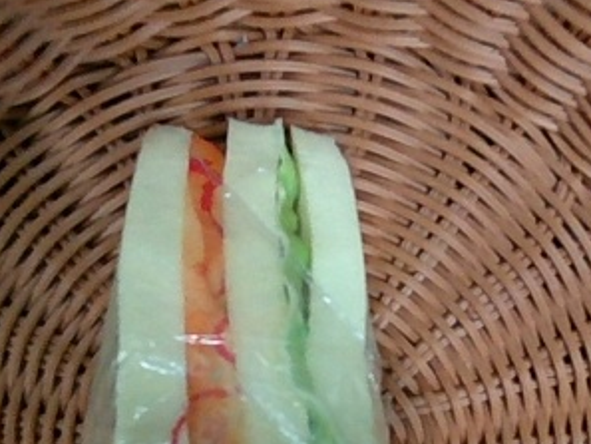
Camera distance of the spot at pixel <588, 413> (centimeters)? Looks like 20 cm.
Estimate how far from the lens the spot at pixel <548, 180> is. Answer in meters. It's roughly 0.20 m from the lens.
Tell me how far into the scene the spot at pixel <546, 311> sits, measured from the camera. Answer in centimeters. Close to 20 cm.
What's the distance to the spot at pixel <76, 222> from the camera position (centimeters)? It's 20 cm away.
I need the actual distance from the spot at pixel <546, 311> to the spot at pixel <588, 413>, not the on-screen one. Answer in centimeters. About 3 cm, straight-line.
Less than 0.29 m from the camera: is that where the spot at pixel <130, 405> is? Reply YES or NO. YES
